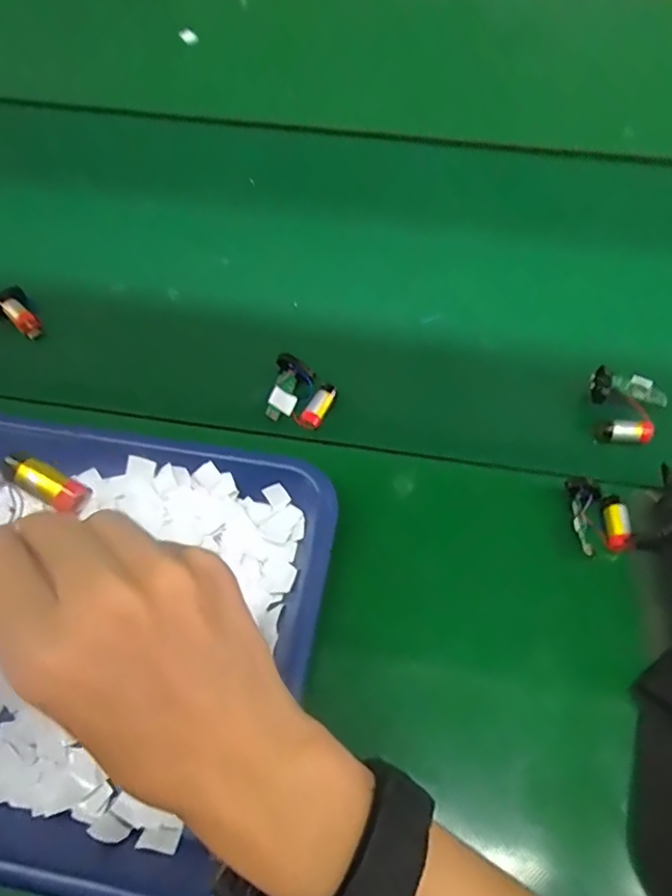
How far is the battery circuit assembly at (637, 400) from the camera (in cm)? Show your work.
Edge pixels: (605, 366), (605, 443)
Actual size ≈ 5.9 cm
Size in the image = 443 - 366 = 77 px
Focal length ≈ 580 px
Distance = focal length · actual size / size in the image = 580 · 5.9 / 77 = 44.4 cm
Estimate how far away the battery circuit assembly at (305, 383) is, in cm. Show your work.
Edge pixels: (292, 354), (274, 421)
Actual size ≈ 5.5 cm
Size in the image = √((292 - 274)² + (421 - 354)²) = 69 px
Distance = focal length · actual size / size in the image = 580 · 5.5 / 69 = 46.2 cm
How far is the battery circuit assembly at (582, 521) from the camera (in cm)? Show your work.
Edge pixels: (576, 477), (591, 557)
Actual size ≈ 5.6 cm
Size in the image = √((591 - 576)² + (557 - 477)²) = 81 px
Distance = focal length · actual size / size in the image = 580 · 5.6 / 81 = 40.1 cm
